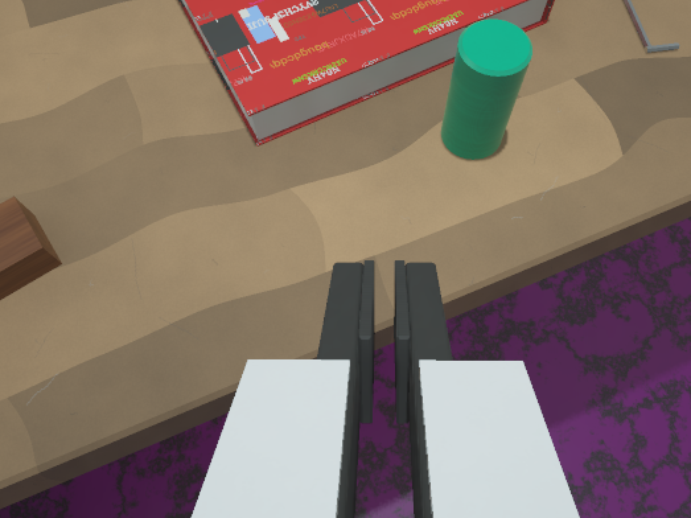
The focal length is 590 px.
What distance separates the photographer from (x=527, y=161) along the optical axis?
24.1 cm

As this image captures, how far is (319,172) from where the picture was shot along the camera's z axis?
24.2 cm

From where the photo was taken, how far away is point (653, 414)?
1047 mm

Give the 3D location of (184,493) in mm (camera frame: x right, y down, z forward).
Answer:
(-275, 401, 1022)

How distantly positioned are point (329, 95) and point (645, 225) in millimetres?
142

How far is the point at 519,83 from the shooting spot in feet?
0.67

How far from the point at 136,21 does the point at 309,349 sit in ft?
0.59

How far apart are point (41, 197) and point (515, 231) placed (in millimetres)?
191

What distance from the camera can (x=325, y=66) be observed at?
0.24m

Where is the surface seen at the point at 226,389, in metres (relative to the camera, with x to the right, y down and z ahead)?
(-0.042, 0.046, 0.208)

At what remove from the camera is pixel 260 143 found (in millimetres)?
247

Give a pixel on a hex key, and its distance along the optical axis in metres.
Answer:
[641,28], 0.265 metres

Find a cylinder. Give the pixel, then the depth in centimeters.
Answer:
(484, 86), 20.0 centimeters

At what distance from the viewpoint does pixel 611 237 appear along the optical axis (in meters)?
0.23

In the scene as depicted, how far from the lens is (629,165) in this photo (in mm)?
239
